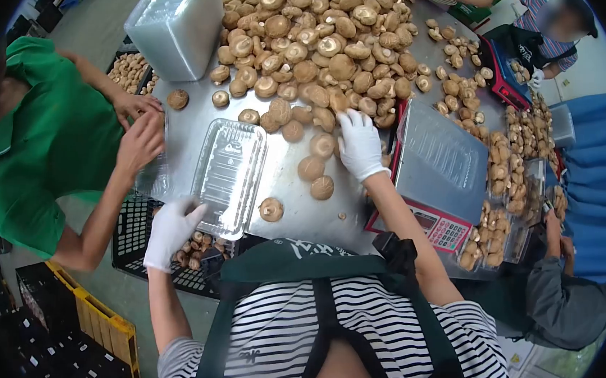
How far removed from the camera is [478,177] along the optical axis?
414 mm

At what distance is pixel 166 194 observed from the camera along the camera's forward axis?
426mm

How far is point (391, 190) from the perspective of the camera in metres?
0.357

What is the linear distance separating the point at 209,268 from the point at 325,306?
0.537ft

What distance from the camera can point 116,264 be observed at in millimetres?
584

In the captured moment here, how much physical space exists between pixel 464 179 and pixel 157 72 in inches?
30.44

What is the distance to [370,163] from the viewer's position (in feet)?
1.213

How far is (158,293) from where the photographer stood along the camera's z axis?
0.846ft

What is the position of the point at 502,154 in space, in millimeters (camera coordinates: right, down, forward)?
(621, -103, 468)

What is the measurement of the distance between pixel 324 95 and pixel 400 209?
0.880 feet

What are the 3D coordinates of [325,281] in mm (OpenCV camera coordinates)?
(26, 107, 239)

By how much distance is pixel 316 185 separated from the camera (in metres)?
0.458

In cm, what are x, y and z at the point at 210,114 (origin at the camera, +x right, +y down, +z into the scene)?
(-22.0, -17.7, 46.9)

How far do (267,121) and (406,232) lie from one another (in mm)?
345

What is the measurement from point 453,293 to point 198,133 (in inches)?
23.15

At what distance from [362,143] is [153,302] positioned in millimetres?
451

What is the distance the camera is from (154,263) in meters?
0.263

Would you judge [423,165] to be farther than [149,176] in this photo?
No

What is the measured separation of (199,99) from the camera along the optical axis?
18.09 inches
